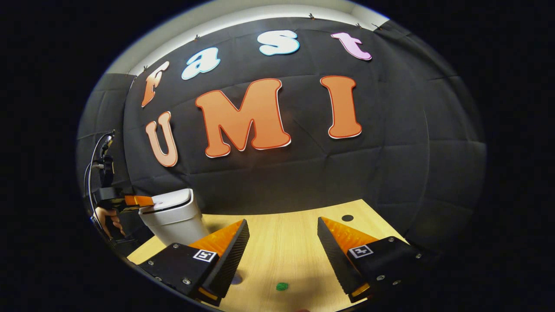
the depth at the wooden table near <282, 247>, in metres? 0.431 metres.
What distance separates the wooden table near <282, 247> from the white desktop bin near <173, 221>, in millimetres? 392 millimetres.
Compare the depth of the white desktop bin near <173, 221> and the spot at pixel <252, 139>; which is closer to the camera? The white desktop bin near <173, 221>.
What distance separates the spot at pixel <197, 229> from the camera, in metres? 0.317 metres.
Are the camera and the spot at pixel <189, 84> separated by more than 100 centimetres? No.
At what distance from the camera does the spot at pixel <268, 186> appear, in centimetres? 63.9 centimetres.
